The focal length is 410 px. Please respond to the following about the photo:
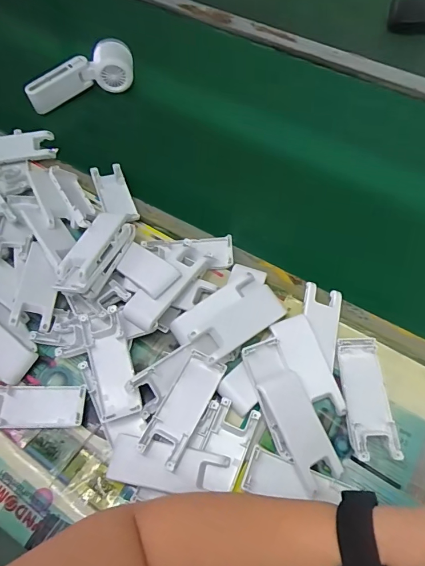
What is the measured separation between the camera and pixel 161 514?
0.920 feet

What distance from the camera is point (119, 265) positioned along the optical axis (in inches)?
17.68

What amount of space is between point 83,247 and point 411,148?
52.7cm

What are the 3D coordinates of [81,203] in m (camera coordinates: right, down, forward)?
(-0.161, -0.097, 0.498)

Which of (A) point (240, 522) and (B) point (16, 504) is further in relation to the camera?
(B) point (16, 504)

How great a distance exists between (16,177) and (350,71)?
551mm

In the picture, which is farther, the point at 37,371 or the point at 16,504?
the point at 37,371

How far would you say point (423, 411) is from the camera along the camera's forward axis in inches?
15.51

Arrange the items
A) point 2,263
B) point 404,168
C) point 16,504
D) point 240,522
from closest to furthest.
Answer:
point 240,522, point 16,504, point 2,263, point 404,168

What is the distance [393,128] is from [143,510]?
649 mm

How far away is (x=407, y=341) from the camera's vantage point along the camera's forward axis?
17.18 inches

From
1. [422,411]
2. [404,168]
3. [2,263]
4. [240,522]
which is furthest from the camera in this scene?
[404,168]

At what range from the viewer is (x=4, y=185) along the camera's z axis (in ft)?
1.70

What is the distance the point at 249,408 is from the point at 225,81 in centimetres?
55.8

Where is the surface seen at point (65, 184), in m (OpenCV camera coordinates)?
(-0.184, -0.123, 0.508)

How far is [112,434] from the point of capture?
1.243ft

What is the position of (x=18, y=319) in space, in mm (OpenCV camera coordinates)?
(-199, 38, 418)

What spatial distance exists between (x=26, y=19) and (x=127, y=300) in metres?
0.89

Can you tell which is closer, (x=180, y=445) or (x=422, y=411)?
(x=180, y=445)

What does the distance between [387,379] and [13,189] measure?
0.49 m

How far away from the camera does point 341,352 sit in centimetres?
40.6

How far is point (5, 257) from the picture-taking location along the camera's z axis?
18.57 inches

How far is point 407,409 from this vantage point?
39.6 centimetres
